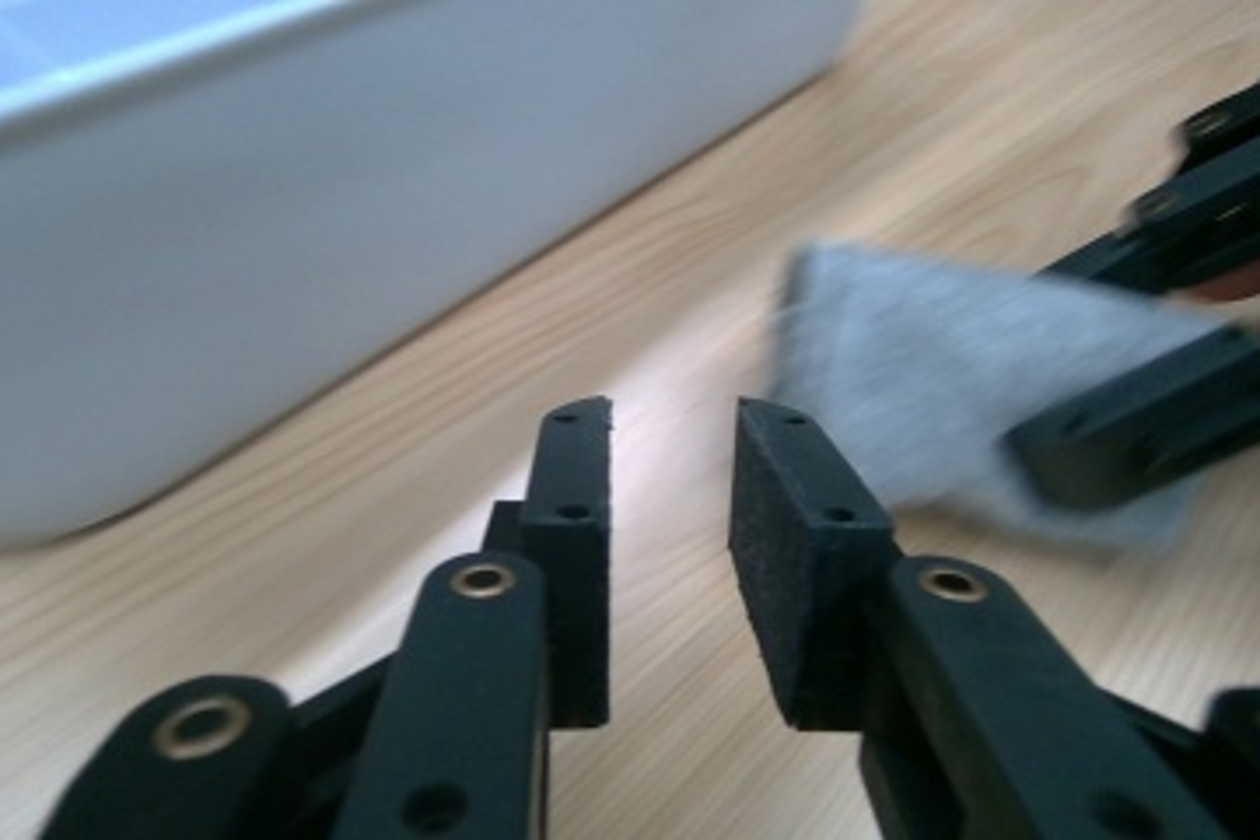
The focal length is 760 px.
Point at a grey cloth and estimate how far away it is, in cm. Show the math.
Pixel: (936, 348)
Opposite edges: (968, 511), (1008, 273)
Apparent size = √((1008 − 968)² + (511 − 273)²) = 241 px
Actual size ≈ 4.3 cm
Depth = focal length × actual size / apparent size = 760 × 4.3 / 241 = 13.6 cm
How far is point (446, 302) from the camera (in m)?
0.171
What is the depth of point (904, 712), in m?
0.067
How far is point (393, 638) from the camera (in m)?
0.130
